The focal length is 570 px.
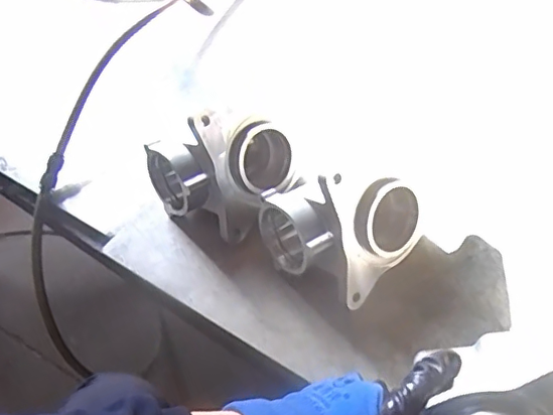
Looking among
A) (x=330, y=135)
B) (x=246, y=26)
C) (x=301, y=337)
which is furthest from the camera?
(x=330, y=135)

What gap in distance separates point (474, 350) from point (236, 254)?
0.822 feet

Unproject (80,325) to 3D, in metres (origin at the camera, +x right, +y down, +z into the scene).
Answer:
(-0.358, 0.216, 1.046)

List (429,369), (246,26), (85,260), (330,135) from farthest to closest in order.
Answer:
1. (85,260)
2. (330,135)
3. (246,26)
4. (429,369)

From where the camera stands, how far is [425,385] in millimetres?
421

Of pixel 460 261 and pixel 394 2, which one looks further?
pixel 394 2

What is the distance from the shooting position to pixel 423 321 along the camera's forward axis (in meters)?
0.530

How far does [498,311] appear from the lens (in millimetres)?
536

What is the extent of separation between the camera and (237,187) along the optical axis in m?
0.586

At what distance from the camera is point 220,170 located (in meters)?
0.569

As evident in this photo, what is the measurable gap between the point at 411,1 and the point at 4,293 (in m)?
0.948

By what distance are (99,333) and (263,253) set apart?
1.874 ft

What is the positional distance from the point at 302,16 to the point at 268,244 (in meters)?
0.439

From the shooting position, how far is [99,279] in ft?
3.489

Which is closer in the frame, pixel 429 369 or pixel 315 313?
pixel 429 369

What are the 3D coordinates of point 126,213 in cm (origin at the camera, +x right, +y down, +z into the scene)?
(-26.2, 1.0, 100.3)

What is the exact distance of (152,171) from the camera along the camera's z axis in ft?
1.931

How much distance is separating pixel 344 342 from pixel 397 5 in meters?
0.567

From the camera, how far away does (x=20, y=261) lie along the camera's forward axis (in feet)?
3.736

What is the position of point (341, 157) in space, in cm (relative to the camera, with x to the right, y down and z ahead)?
(10.4, -7.9, 91.1)

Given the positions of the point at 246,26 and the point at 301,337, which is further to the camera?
the point at 246,26

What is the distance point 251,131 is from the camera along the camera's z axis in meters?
0.564

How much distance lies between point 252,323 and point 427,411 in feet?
0.625
